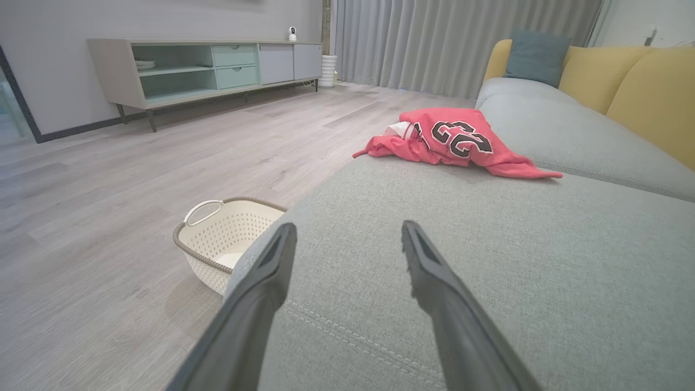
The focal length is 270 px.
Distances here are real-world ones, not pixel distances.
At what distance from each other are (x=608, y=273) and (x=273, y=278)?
328mm

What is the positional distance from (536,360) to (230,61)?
2353mm

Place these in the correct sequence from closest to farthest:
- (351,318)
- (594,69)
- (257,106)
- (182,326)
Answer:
(351,318)
(182,326)
(594,69)
(257,106)

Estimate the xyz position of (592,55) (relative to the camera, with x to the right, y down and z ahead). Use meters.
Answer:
(1.646, -1.017, 1.684)

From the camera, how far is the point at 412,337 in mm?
216

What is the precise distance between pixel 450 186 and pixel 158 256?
2.578 ft

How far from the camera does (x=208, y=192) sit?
1050 mm

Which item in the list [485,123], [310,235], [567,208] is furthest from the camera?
[485,123]

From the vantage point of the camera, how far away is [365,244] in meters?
0.287

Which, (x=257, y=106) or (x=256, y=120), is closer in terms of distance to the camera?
(x=256, y=120)

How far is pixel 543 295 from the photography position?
0.232 m

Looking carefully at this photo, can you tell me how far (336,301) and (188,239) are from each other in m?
0.553

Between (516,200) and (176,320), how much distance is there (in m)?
0.699

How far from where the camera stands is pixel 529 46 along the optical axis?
88.76 inches

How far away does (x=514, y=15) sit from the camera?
114.44 inches

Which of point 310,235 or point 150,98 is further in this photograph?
point 150,98

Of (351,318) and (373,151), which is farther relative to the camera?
(373,151)

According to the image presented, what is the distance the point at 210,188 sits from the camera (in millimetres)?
1082

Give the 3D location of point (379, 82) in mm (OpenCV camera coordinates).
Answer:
(462, -1813, 3834)

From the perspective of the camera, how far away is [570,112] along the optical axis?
3.359 ft

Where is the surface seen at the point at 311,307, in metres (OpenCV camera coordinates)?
(-0.033, 0.091, 0.241)

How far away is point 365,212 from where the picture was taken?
335mm

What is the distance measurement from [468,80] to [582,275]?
381.9 cm
